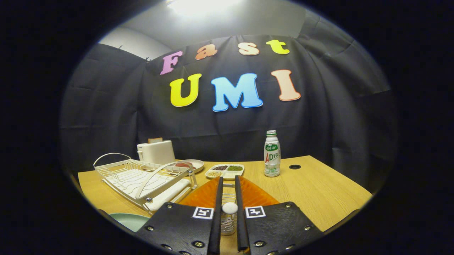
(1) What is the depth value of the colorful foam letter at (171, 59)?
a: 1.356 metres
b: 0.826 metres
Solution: b: 0.826 metres
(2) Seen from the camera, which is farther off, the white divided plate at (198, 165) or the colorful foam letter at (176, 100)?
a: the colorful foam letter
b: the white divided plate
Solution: a: the colorful foam letter
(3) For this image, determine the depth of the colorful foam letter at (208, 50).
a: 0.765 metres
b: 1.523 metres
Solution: a: 0.765 metres
